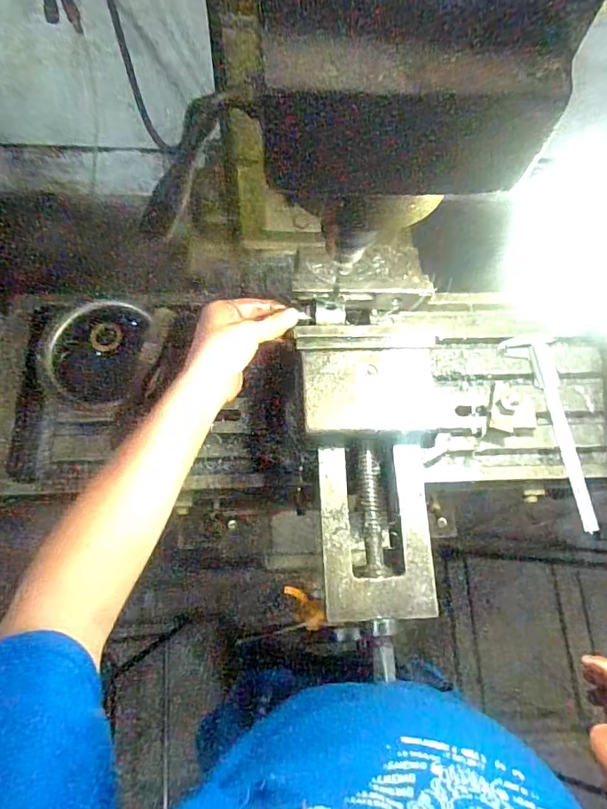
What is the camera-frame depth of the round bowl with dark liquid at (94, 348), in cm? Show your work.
Opposite edges: (36, 352), (141, 352)
Actual size across the view ≈ 11.1 cm
Apparent size = 141 - 36 = 105 px
Focal length ≈ 500 px
Depth = focal length * actual size / apparent size = 500 * 11.1 / 105 = 52.9 cm
